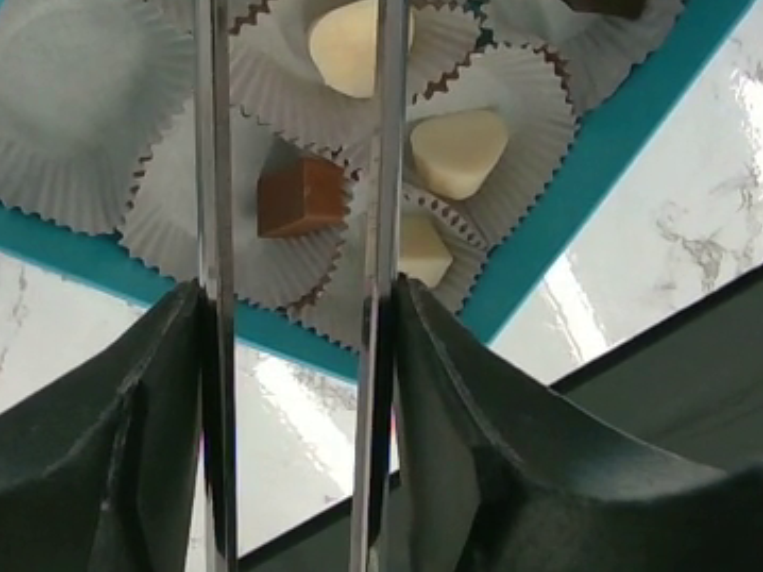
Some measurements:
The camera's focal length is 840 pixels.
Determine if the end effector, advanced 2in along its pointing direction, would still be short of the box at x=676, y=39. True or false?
true
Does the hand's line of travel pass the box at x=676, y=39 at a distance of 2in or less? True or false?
false
